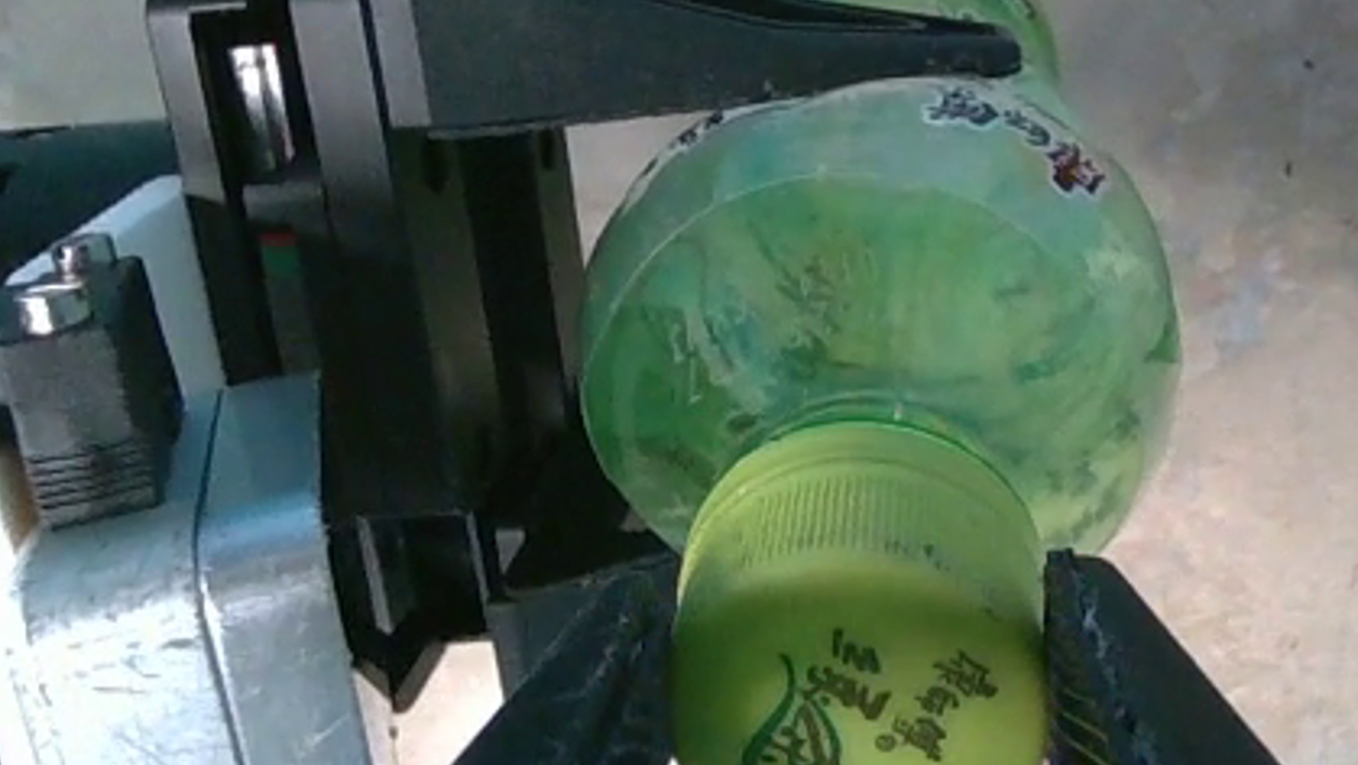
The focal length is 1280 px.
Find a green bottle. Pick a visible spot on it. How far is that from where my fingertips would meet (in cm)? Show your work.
Where the fingertips would meet: at (862, 633), depth ~ 9.6 cm
Green bottle: at (883, 338), depth ~ 12.5 cm
Ahead = object depth - fingertip depth = 12.5 - 9.6 = 2.9 cm
Right of the fingertips ~ 0.2 cm
Down from the fingertips ~ -1.9 cm
Straight-line distance = sqrt(ahead**2 + right**2 + down**2) = sqrt(2.9**2 + 0.2**2 + (-1.9)**2) = 3.5 cm
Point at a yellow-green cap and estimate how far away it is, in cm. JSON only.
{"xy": [860, 594], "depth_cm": 9.3}
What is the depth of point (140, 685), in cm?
9.5
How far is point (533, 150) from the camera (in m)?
0.196
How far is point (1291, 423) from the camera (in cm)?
32.8
